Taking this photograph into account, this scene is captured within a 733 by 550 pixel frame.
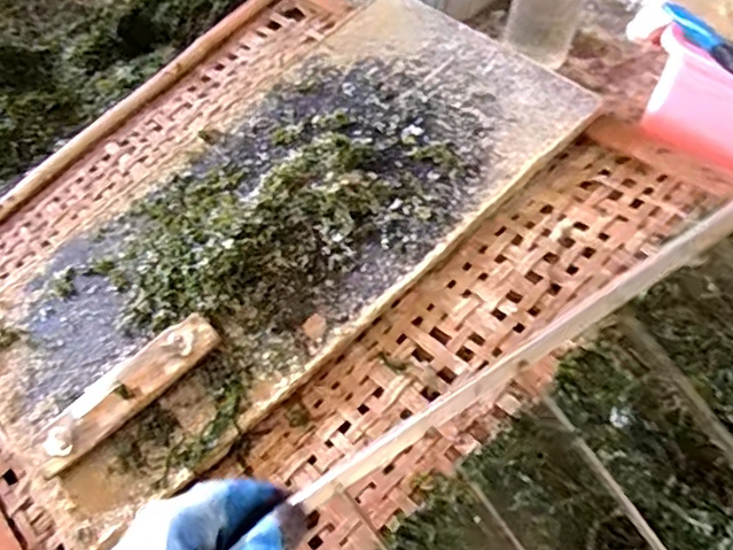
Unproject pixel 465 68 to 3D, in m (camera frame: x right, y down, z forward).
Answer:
(0.117, -0.254, 0.814)

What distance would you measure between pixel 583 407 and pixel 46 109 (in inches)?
38.55

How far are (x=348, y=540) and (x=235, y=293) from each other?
264 millimetres

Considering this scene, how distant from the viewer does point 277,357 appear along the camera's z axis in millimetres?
650

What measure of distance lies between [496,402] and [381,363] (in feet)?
0.367

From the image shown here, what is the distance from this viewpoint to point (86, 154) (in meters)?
0.865

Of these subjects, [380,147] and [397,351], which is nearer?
[397,351]

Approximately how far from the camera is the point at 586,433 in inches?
22.78

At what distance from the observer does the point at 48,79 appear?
3.787 feet

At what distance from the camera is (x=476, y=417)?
2.016ft

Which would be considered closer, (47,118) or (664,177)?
(664,177)

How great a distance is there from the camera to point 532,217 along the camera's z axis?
71.6 cm

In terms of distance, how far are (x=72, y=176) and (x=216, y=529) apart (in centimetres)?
65.0

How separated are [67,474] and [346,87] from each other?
558 millimetres

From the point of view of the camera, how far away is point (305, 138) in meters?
0.785

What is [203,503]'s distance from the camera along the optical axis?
14.26 inches

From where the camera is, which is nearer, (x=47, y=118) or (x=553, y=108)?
(x=553, y=108)

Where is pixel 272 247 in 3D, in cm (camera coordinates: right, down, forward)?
(-10.5, -3.1, 70.5)

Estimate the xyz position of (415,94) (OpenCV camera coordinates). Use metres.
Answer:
(0.057, -0.221, 0.802)

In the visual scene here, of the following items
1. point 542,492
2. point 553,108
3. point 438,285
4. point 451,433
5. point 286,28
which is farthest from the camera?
point 286,28

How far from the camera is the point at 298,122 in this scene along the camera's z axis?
80.4cm

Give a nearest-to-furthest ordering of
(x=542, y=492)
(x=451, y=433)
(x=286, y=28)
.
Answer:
1. (x=542, y=492)
2. (x=451, y=433)
3. (x=286, y=28)

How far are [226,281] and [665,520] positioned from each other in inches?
17.15
